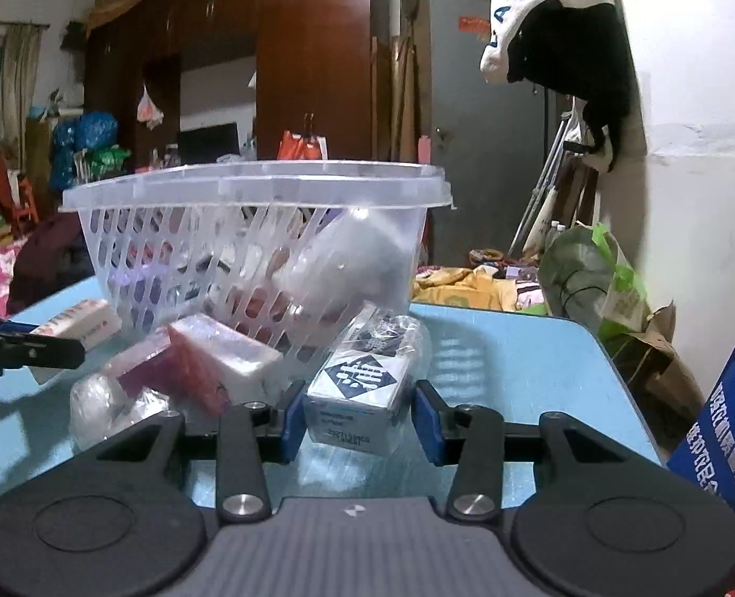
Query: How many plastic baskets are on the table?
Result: One basket
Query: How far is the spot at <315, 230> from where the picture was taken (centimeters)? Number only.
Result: 20.9
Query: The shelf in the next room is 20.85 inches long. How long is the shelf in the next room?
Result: The shelf in the next room is 20.85 inches long.
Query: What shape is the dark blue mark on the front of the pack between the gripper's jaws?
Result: A diamond
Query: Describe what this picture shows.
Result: A black gripper with blue-tipped jaws is around a plastic-wrapped pack on a light blue table, with more packs and a plastic basket behind it in a cluttered room.
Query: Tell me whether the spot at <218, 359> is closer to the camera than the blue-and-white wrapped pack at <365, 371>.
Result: no
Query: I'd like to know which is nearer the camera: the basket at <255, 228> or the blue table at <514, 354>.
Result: basket
